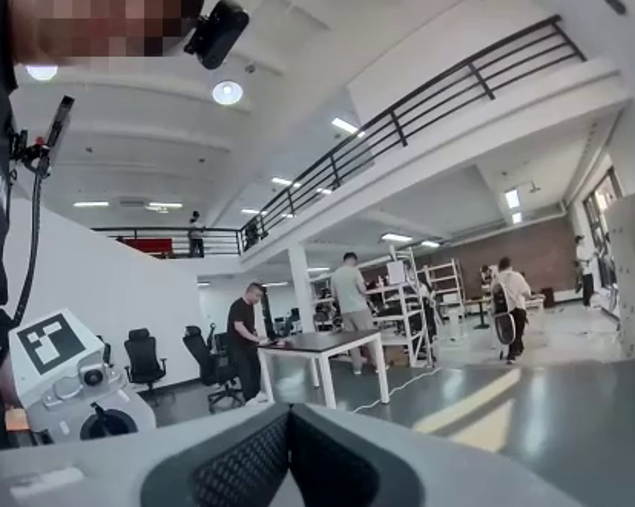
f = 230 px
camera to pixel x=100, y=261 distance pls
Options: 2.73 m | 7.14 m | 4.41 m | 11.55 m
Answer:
2.73 m
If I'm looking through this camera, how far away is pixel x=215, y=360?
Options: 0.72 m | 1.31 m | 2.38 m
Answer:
2.38 m
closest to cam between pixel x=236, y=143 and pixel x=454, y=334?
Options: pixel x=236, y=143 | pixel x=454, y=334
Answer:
pixel x=454, y=334
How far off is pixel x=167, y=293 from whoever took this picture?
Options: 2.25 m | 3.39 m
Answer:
3.39 m
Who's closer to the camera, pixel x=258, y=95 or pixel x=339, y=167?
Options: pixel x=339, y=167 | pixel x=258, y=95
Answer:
pixel x=339, y=167
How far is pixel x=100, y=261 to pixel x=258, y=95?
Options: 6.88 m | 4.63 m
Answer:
4.63 m
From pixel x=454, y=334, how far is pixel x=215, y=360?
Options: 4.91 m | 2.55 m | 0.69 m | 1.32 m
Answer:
4.91 m
